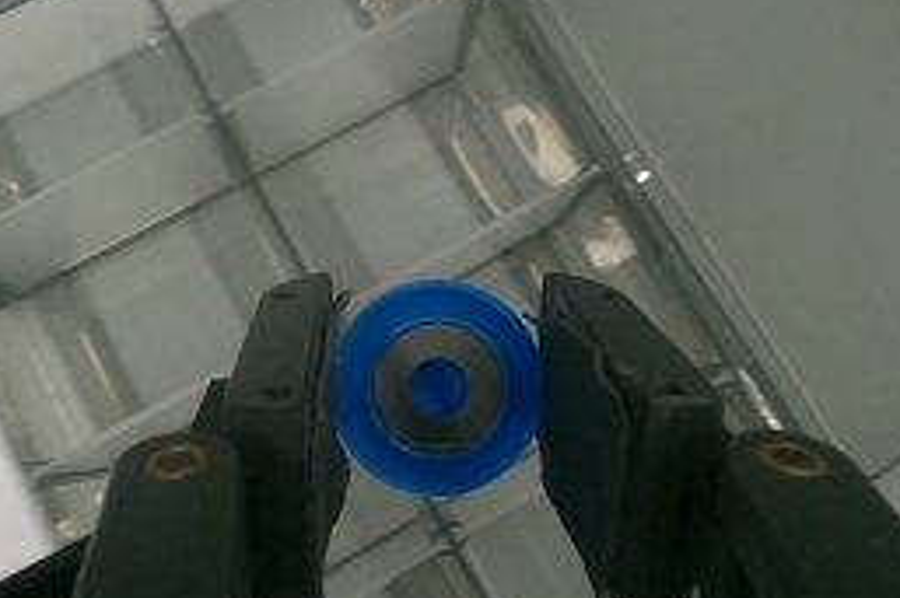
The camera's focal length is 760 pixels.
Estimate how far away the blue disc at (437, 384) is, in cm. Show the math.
True size ≈ 2.6 cm
Opposite edges: (437, 281), (437, 494)
Size in the image = 494 - 281 = 213 px
Distance from the camera = focal length * true size / size in the image = 760 * 2.6 / 213 = 9.3 cm
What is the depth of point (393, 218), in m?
0.193
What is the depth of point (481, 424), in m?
0.094
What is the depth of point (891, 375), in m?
0.183
